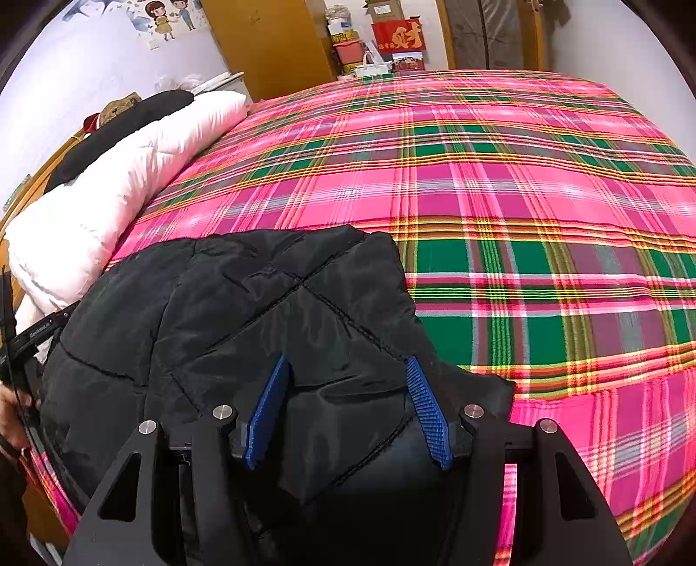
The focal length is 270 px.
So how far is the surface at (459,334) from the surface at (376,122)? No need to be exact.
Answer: Roughly 429 millimeters.
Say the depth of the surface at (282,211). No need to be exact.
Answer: Roughly 314 millimeters.
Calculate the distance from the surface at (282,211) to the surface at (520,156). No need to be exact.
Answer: Roughly 326 millimeters.
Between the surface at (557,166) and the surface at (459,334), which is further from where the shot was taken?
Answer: The surface at (557,166).
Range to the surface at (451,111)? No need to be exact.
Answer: Roughly 393 millimeters.
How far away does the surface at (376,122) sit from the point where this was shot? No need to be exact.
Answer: Roughly 424 millimeters.
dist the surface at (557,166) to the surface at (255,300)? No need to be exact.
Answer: Roughly 391 millimeters.
